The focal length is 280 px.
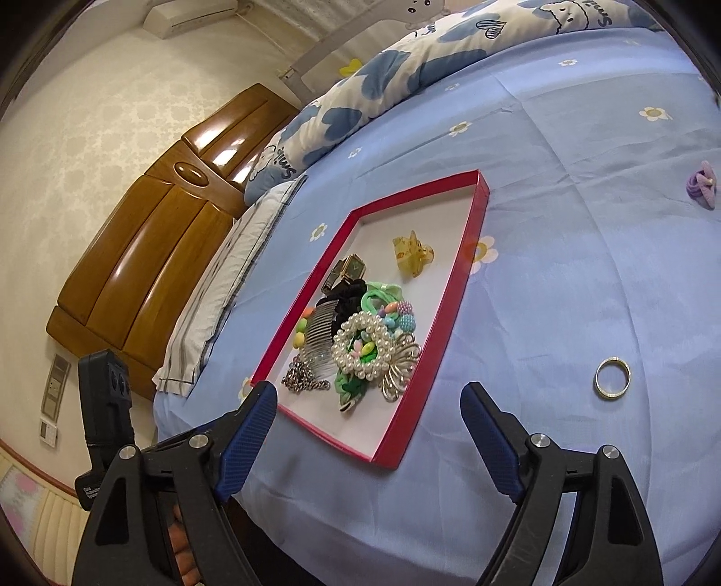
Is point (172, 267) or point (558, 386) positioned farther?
point (172, 267)

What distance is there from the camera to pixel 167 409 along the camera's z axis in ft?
1.807

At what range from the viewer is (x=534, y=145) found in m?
0.243

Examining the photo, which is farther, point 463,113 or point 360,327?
point 463,113

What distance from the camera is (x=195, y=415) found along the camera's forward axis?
0.432 metres

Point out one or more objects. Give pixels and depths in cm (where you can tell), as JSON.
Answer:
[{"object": "red tray", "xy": [430, 355], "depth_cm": 18.0}, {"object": "gold ring", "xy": [612, 372]}, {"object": "purple hair tie", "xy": [703, 185]}]

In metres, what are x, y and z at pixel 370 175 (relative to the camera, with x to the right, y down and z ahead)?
(0.007, -0.260, 0.495)

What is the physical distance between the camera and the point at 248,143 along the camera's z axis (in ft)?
3.808

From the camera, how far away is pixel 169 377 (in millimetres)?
594

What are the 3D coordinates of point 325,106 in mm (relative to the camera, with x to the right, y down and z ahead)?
(-146, -728, 791)

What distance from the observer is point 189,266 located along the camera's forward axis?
0.912 meters

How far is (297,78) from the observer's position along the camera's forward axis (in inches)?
49.66

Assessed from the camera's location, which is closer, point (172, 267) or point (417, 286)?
point (417, 286)

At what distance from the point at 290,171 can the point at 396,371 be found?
0.936 metres

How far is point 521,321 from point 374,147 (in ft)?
1.883

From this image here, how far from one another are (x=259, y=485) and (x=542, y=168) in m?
0.446

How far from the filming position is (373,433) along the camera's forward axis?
7.58 inches
